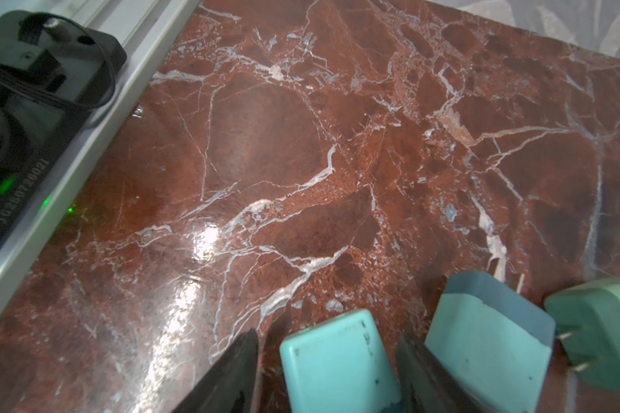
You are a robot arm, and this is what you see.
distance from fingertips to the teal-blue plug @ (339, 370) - 1.1cm.
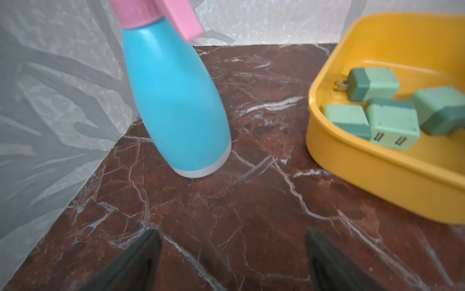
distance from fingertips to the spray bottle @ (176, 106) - 9.4cm.
